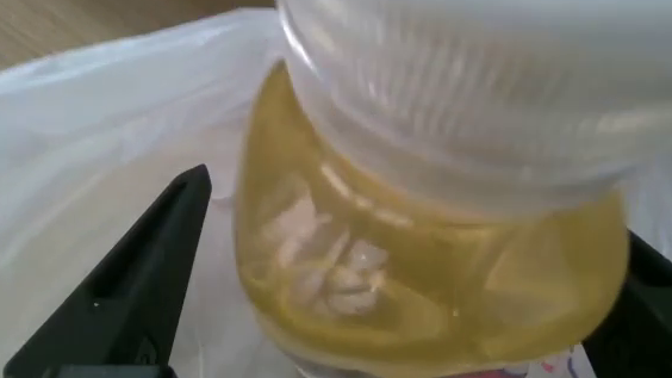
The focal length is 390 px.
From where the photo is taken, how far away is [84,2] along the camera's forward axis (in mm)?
274

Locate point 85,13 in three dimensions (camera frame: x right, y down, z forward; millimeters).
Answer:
(-175, -122, 269)

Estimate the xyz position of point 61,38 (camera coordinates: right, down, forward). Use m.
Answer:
(-0.185, -0.101, 0.258)

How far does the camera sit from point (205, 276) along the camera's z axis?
0.185 meters

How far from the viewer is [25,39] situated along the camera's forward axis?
0.257 metres

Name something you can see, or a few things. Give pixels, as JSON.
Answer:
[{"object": "bottle", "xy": [428, 279]}]

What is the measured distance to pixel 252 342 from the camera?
0.582 ft

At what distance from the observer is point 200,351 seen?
17.4 centimetres

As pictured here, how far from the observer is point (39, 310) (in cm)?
16.6

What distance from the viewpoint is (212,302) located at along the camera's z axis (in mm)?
182

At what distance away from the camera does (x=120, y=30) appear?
0.262 m
